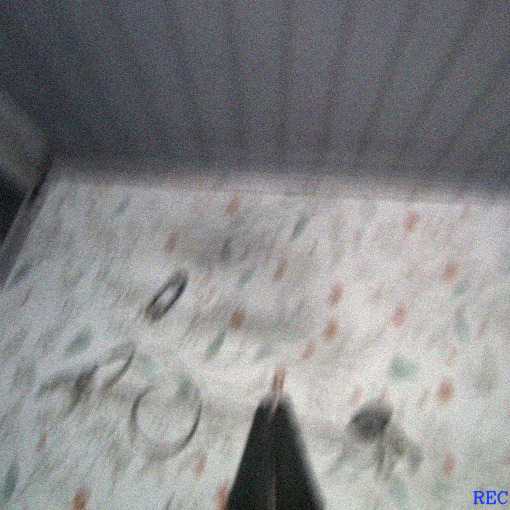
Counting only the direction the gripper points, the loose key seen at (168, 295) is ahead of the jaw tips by 22.1 cm.
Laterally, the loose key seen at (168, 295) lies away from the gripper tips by 11.7 cm left.
